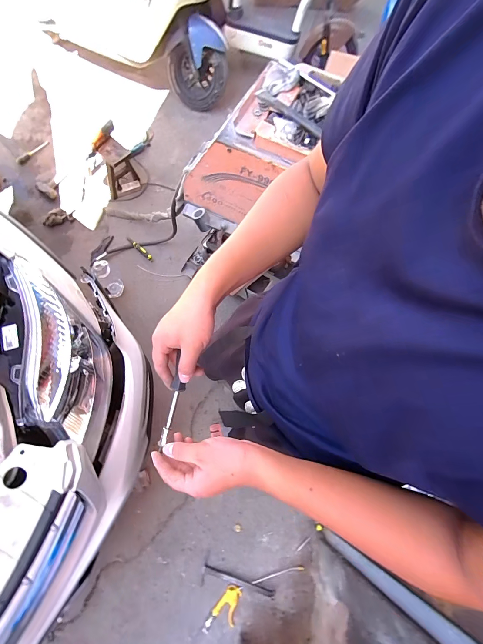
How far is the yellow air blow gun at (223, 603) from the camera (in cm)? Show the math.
Edge pixels: (231, 584), (206, 632)
Real size ≈ 22.0 cm
Size in pixels = √((231 - 206)² + (632 - 584)²) = 54 px
Focal length ≈ 280 px
Depth = focal length · real size / size in pixels = 280 · 22.0 / 54 = 114.1 cm
